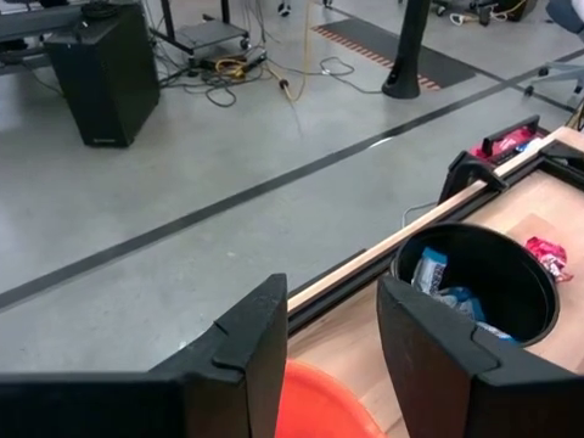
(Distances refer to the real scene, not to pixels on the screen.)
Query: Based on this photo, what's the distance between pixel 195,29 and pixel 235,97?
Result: Around 0.88 metres.
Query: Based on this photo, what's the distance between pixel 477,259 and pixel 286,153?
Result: Around 1.77 metres.
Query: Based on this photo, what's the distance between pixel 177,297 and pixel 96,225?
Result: Around 0.57 metres.
